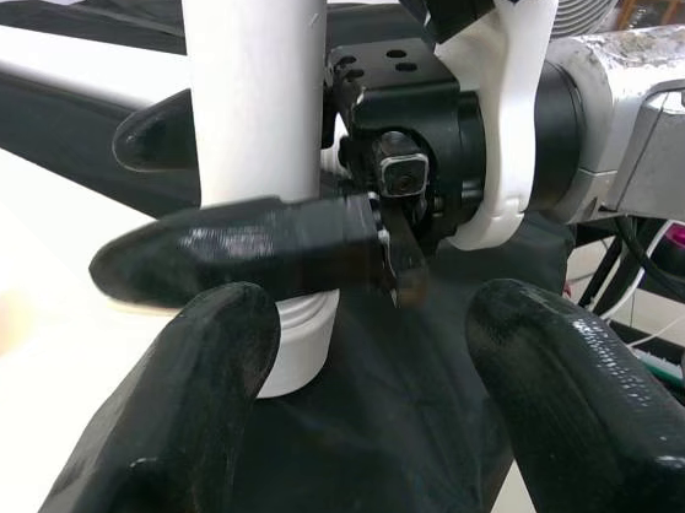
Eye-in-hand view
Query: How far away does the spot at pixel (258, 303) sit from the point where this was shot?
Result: ~92 mm
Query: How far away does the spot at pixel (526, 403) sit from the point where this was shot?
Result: ~77 mm
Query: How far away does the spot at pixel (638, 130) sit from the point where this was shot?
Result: ~142 mm
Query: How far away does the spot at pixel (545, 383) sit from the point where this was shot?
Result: ~72 mm
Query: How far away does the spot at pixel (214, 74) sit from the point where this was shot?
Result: ~128 mm
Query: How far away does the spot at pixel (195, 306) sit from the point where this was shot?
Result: ~86 mm
